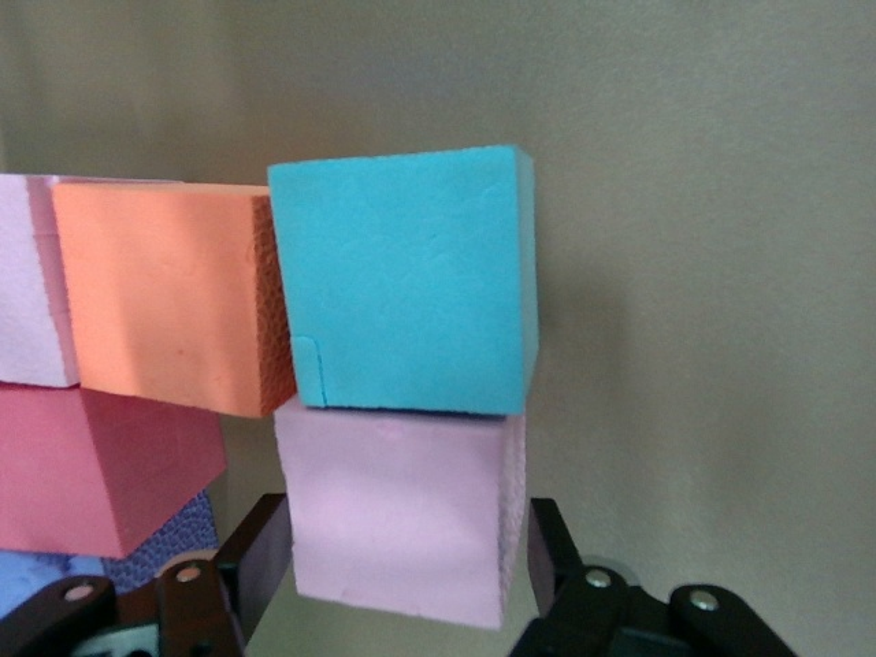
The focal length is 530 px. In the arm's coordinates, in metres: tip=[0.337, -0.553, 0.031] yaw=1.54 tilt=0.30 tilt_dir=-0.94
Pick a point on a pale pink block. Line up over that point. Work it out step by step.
Pale pink block: pixel (397, 513)
Going straight down, the gripper lands at: (409, 534)
Error right in the picture ≈ 0.004 m
Error up in the picture ≈ 0.022 m
Picture right, in the arm's axes = (cos(yaw), sin(yaw)) = (cos(1.54), sin(1.54)) = (0.031, 1.000)
Picture up, in the arm's axes = (-sin(yaw), cos(yaw)) = (-1.000, 0.031)
Move = error right × picture right + error up × picture up = 0.004 × (0.031, 1.000) + 0.022 × (-1.000, 0.031) = (-0.022, 0.005) m
Target = tip + move = (0.337, -0.553) + (-0.022, 0.005) = (0.315, -0.548) m
Distance to move = √((-0.022)² + 0.005²) = 0.023 m
Lined up already (within 0.02 m)? 0.023 ≥ 0.02, so no
